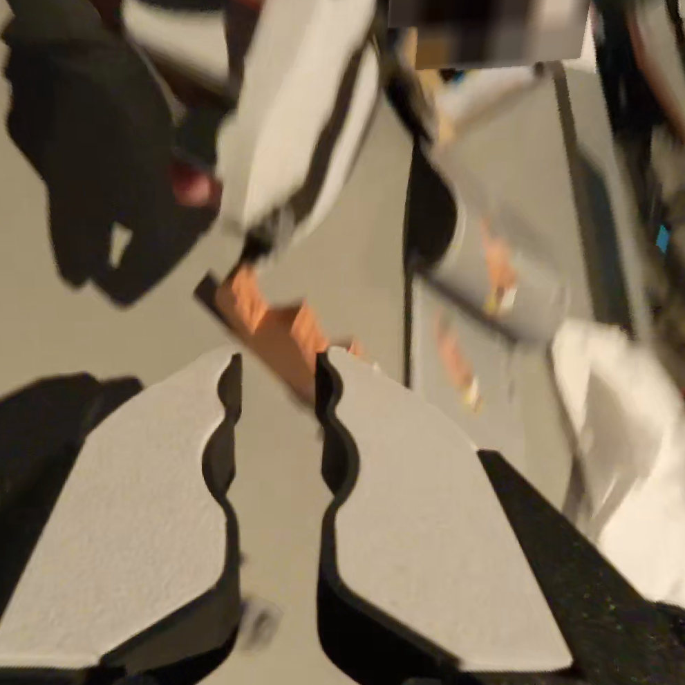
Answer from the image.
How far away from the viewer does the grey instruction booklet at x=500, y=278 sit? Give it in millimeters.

Close to 372 millimeters.

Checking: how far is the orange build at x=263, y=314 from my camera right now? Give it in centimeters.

I'd say 23.8 centimeters.

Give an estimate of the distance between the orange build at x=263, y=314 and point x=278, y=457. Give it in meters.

0.062 meters

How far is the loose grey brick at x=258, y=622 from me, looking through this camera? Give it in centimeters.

That's 20.3 centimeters.

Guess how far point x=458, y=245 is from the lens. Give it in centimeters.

Roughly 34.8 centimeters from the viewpoint.

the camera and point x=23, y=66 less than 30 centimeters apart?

Yes

